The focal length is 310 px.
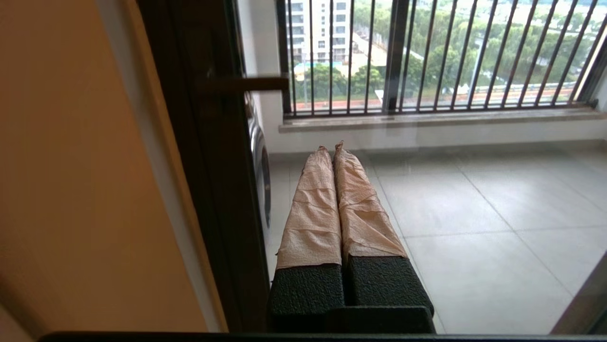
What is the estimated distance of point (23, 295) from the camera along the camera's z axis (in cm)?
44.1

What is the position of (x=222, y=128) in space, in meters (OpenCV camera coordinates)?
(-0.108, -0.062, 0.402)

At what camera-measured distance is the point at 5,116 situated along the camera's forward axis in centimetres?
28.2

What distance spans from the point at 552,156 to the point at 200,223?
2.61 meters

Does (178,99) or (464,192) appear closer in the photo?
(178,99)

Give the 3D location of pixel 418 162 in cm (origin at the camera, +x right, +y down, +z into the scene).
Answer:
(79.7, -9.8, 218.8)

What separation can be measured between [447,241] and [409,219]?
9.11 inches

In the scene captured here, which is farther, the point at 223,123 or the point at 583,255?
the point at 583,255

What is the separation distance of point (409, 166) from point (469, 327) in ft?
3.69

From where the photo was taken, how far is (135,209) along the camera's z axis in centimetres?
36.2

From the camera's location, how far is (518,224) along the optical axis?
1736 millimetres

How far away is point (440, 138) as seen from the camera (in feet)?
7.57

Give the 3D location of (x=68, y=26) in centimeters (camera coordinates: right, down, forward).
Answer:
(-19.0, -12.0, 24.5)

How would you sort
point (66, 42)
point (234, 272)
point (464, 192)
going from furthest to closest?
point (464, 192)
point (234, 272)
point (66, 42)

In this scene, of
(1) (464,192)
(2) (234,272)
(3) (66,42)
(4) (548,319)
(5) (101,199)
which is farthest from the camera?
(1) (464,192)

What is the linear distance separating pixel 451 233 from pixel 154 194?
5.472 ft

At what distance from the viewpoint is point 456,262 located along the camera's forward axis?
153.2 centimetres

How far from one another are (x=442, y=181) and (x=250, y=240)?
1793 millimetres

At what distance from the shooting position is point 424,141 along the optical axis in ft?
7.57

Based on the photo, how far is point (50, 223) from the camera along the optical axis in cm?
36.5

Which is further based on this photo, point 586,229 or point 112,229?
point 586,229

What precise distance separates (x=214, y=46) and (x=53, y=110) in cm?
16.5

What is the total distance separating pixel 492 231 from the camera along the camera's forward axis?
1.69 m
